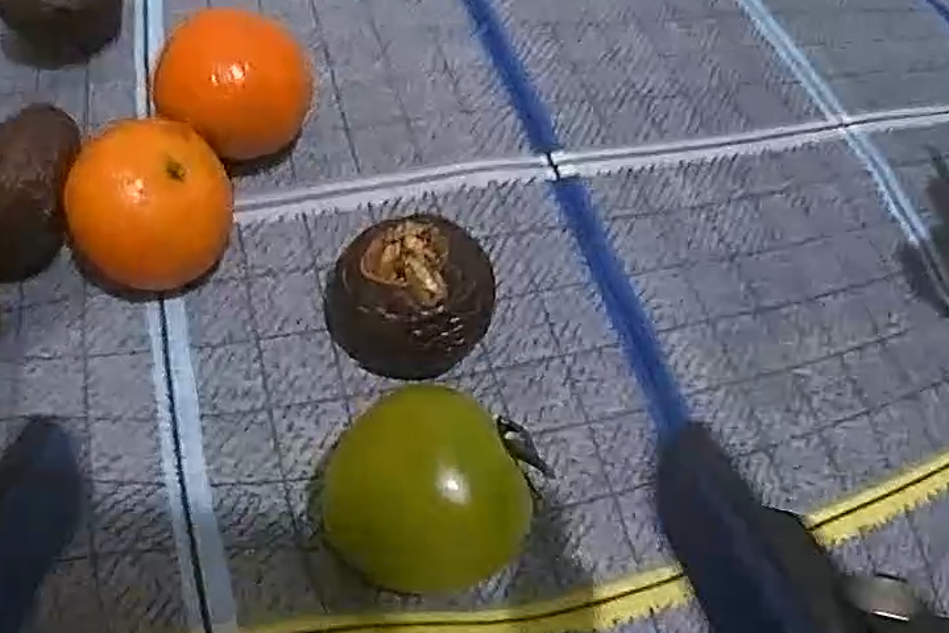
Looking at the dark brown round fruit seen at (411, 297), how wide is it, in cm? Roughly is fine.
=> around 3 cm
please estimate depth for the green tomato seen at (425, 488)
(in cm) Roughly is fine.
=> around 12 cm
